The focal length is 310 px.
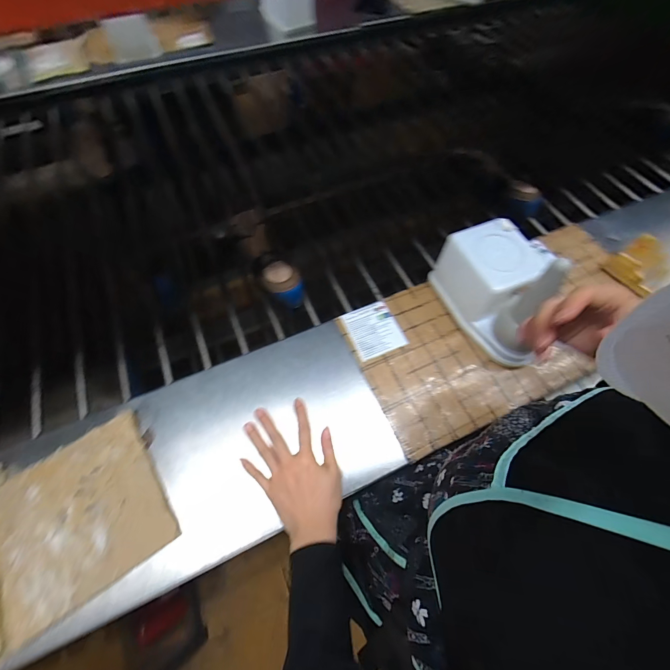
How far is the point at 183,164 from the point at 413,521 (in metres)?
1.22

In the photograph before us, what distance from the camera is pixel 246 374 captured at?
459 millimetres

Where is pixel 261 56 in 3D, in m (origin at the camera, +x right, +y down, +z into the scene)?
(-0.217, -0.821, 0.916)

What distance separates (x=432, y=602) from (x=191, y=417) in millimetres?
349

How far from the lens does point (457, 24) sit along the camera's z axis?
41.38 inches

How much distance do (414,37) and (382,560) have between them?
1.47 metres

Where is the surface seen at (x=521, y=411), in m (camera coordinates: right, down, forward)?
(0.160, 0.065, 0.267)

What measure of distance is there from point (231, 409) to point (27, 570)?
10.59 inches

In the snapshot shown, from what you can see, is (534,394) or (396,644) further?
(534,394)

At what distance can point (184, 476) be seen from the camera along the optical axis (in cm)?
39.9

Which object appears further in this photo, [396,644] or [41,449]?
[41,449]

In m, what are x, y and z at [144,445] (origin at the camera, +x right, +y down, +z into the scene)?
(-0.250, 0.145, 0.408)

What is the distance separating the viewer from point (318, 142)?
3.607 ft

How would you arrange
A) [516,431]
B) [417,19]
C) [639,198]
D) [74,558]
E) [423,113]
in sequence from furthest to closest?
[423,113] → [417,19] → [639,198] → [74,558] → [516,431]

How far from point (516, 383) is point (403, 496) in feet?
0.74

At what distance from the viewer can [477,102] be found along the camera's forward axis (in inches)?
50.33

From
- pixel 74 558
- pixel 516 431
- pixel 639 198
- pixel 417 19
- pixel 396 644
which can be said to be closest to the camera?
pixel 516 431

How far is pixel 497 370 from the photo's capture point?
45.3 centimetres

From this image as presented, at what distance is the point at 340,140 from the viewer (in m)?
1.11

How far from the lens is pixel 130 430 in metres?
0.41

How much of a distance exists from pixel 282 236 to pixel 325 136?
0.48m

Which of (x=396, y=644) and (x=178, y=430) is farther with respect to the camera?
(x=178, y=430)

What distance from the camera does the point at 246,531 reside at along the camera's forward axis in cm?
37.0
